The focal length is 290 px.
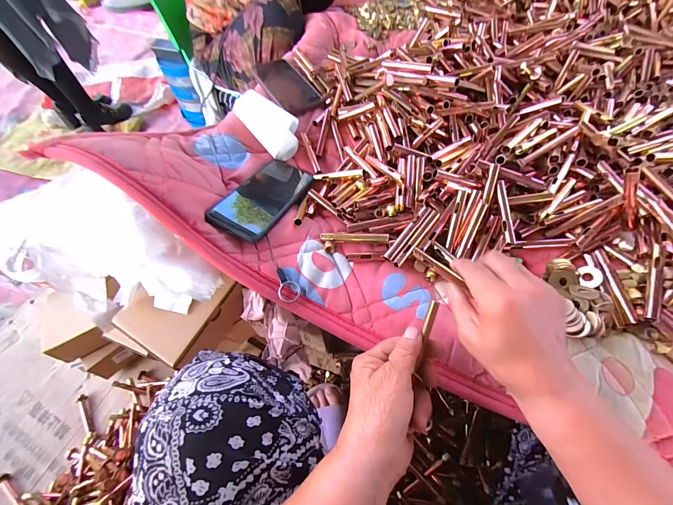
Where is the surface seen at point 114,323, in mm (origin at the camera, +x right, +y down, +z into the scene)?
(-321, 102, 413)

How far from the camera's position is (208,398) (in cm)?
22.1

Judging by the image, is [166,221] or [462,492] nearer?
[166,221]

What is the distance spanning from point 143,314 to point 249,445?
313 millimetres

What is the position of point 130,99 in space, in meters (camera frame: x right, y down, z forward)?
(-1.071, -0.798, 1.492)

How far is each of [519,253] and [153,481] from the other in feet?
1.350

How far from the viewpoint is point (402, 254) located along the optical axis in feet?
1.077

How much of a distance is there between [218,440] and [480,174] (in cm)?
38.5

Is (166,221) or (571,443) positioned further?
(166,221)

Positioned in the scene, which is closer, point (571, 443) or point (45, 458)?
point (571, 443)

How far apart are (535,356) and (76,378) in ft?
3.143

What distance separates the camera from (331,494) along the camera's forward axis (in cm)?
18.7

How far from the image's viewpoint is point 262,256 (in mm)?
347

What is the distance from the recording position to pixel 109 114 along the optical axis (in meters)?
1.339

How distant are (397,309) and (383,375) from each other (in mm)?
102

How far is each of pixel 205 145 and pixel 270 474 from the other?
17.11 inches

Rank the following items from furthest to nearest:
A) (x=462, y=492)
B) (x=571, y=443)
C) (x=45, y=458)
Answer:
(x=45, y=458)
(x=462, y=492)
(x=571, y=443)

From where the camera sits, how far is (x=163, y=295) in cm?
40.8

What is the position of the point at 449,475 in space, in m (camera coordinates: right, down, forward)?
(0.198, 0.388, 0.502)

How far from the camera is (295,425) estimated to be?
0.254 m

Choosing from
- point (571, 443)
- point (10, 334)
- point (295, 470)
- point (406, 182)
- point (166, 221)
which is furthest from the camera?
point (10, 334)

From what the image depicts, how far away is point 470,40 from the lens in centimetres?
53.3

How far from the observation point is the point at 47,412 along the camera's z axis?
2.175 ft
